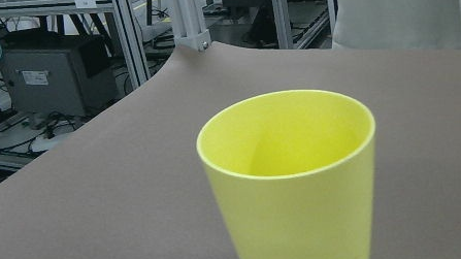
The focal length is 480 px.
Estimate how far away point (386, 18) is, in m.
1.085
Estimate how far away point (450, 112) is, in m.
0.385
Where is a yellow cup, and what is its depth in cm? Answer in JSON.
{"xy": [287, 155], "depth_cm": 25.7}
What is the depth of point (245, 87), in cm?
50.3
